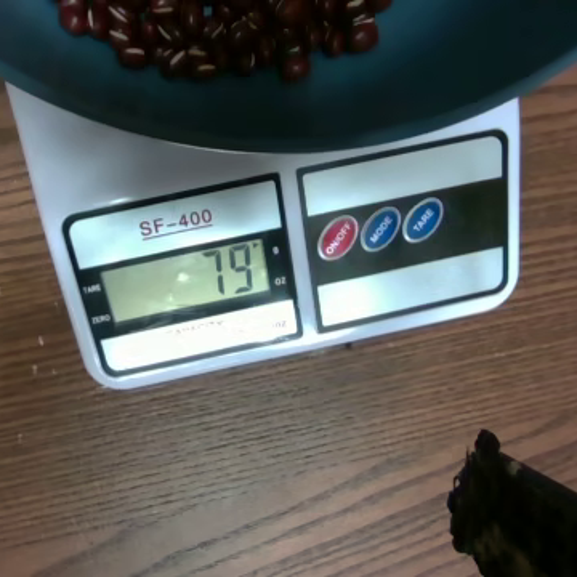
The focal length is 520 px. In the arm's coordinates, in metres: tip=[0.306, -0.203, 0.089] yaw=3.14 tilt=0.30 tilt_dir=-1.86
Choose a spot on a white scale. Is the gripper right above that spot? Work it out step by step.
White scale: at (398, 289)
Where the gripper would land: (200, 348)
Error right in the image ≈ 0.068 m
Error up in the image ≈ 0.020 m
Image right, in the arm's axes = (cos(yaw), sin(yaw)) = (cos(3.14), sin(3.14)) = (-1.000, 0.002)
Image up, in the arm's axes = (-sin(yaw), cos(yaw)) = (-0.002, -1.000)
Move = error right * image right + error up * image up = 0.068 * (-1.000, 0.002) + 0.020 * (-0.002, -1.000) = (-0.068, -0.020) m
Goal = tip + move = (0.306, -0.203) + (-0.068, -0.020) = (0.238, -0.223) m
Distance to move = sqrt((-0.068)^2 + (-0.020)^2) = 0.071 m
Lined up (within 0.02 m)? 0.071 >= 0.02, so no
